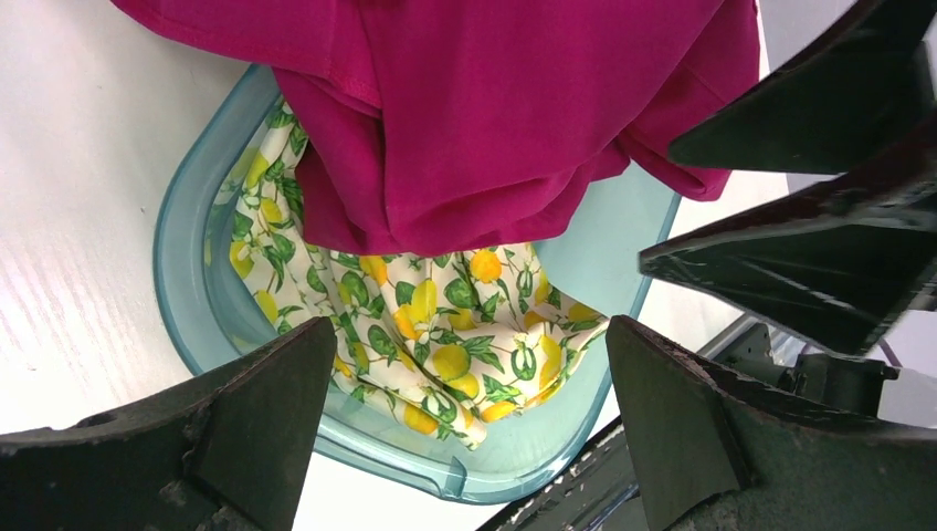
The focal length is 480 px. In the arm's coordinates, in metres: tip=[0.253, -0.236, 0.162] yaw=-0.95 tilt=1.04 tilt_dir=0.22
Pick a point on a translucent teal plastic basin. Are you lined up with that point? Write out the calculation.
Translucent teal plastic basin: pixel (216, 323)
Going straight down, the gripper lands at: (344, 310)
Error right in the image ~ -0.058 m
Error up in the image ~ -0.005 m
Image right, in the arm's axes = (cos(yaw), sin(yaw)) = (cos(-0.95), sin(-0.95)) = (0.582, -0.813)
Image up, in the arm's axes = (-sin(yaw), cos(yaw)) = (0.813, 0.582)
Move = error right * image right + error up * image up = -0.058 * (0.582, -0.813) + (-0.005) * (0.813, 0.582) = (-0.038, 0.044) m
New position = tip + move = (0.253, -0.236) + (-0.038, 0.044) = (0.215, -0.192) m
Length of the move = sqrt((-0.038)**2 + 0.044**2) = 0.058 m
Lined up (within 0.02 m)? 0.058 >= 0.02, so no
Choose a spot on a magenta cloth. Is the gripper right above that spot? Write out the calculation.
Magenta cloth: pixel (480, 104)
Going straight down, the gripper lands at: (344, 310)
Error right in the image ~ 0.031 m
Error up in the image ~ 0.090 m
Image right, in the arm's axes = (cos(yaw), sin(yaw)) = (cos(-0.95), sin(-0.95)) = (0.582, -0.813)
Image up, in the arm's axes = (-sin(yaw), cos(yaw)) = (0.813, 0.582)
Move = error right * image right + error up * image up = 0.031 * (0.582, -0.813) + 0.090 * (0.813, 0.582) = (0.091, 0.027) m
New position = tip + move = (0.253, -0.236) + (0.091, 0.027) = (0.344, -0.209) m
Length of the move = sqrt(0.091**2 + 0.027**2) = 0.095 m
Lined up (within 0.02 m)? 0.095 >= 0.02, so no
